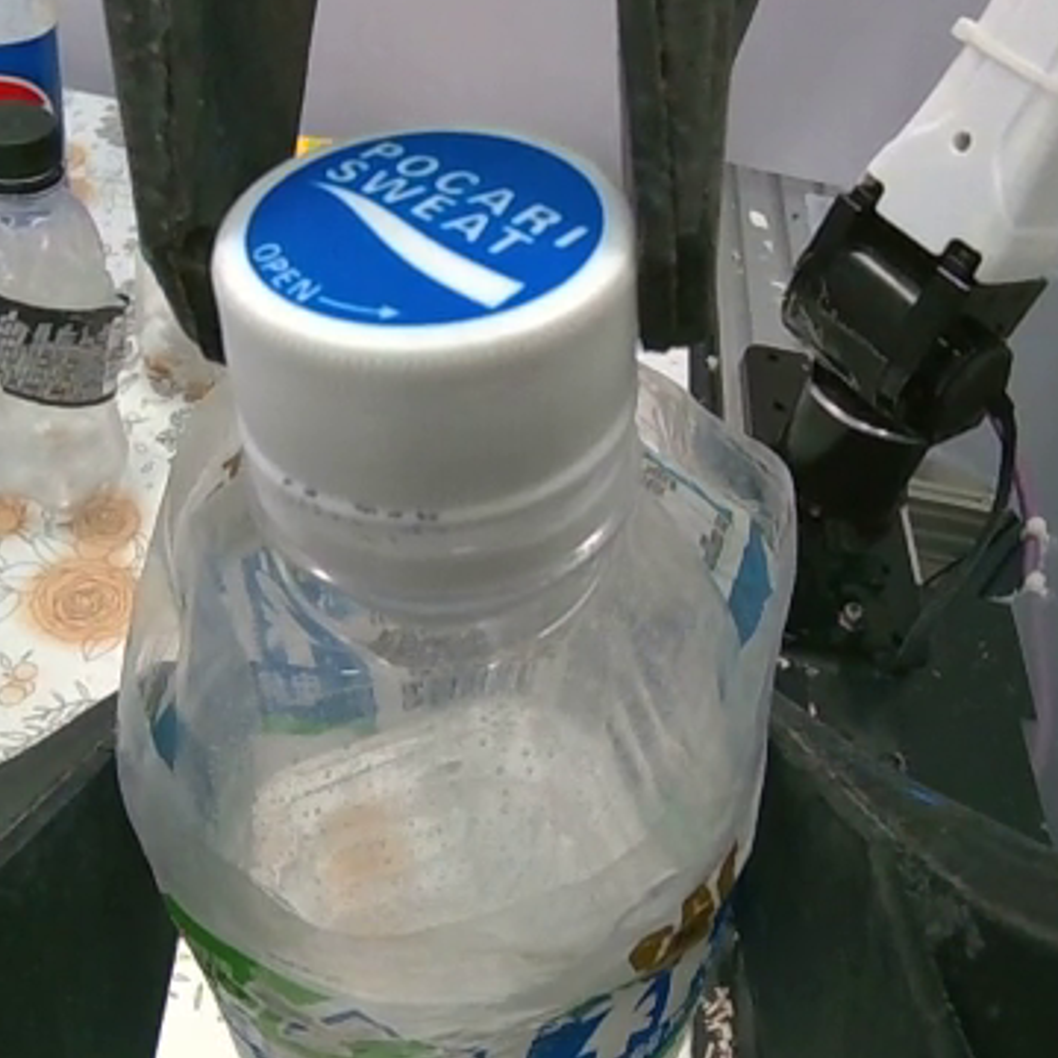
To bring the cap at pixel x=421, y=283 over to the Pocari Sweat bottle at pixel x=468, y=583, does the robot need to move it down or up in the image?
=> down
In the robot's view, is the cap at pixel x=421, y=283 narrower than 5 cm?
=> yes
